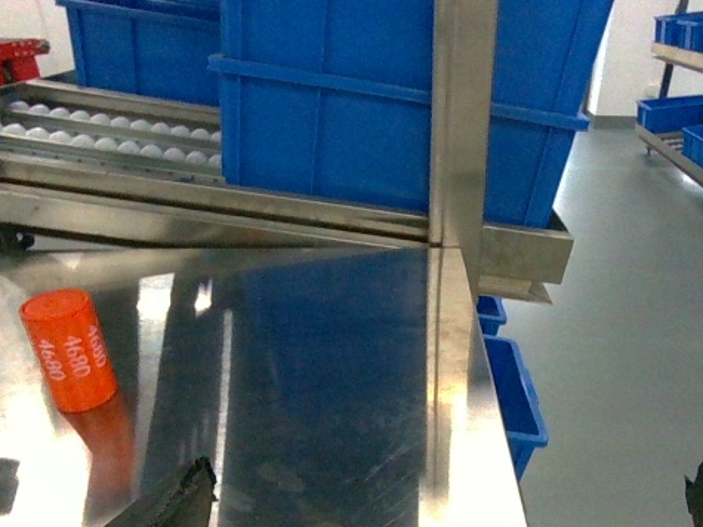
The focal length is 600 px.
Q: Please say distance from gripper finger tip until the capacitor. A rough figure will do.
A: 40 cm
